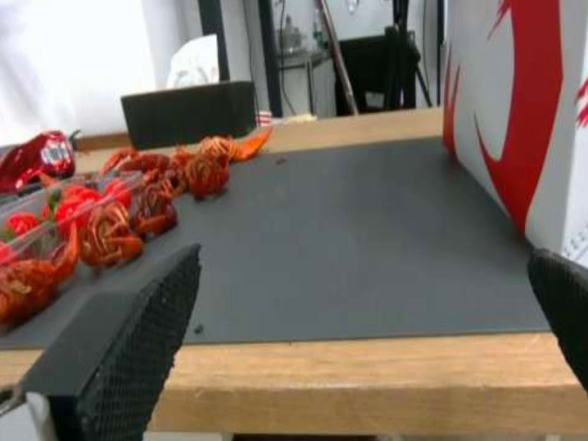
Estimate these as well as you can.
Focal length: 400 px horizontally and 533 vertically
Input: Less than 11 inches from the camera: is that where the dented red soda can at (x=5, y=165) is?
Output: nope
Input: Less than 37 inches from the camera: is that where the point at (x=241, y=150) is?
Output: yep
Input: Less than 3 inches from the camera: is that where the point at (x=399, y=355) is?
Output: nope
Input: Less than 28 inches from the camera: is that where the point at (x=61, y=261) is?
Output: yep
